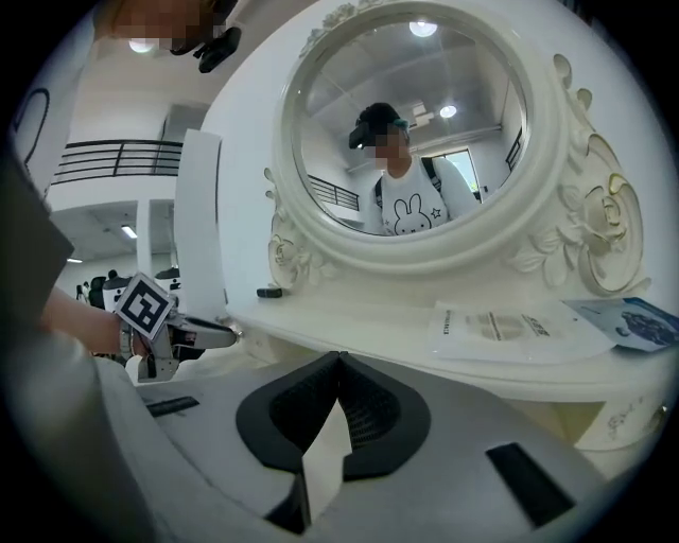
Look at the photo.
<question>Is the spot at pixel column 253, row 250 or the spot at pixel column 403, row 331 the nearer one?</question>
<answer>the spot at pixel column 403, row 331</answer>
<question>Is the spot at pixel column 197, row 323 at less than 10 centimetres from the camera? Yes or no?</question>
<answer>no</answer>
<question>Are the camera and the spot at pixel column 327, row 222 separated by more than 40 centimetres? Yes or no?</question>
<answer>no</answer>
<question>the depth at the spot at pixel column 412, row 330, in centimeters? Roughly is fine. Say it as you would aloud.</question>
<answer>fourteen centimetres</answer>
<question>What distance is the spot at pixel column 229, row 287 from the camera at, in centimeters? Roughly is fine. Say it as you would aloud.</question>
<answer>seventy-eight centimetres</answer>
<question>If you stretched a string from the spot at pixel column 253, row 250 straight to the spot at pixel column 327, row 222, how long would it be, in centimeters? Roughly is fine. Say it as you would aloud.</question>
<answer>thirty-five centimetres</answer>
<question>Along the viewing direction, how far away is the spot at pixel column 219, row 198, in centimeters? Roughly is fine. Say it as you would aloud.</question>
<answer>seventy-nine centimetres</answer>
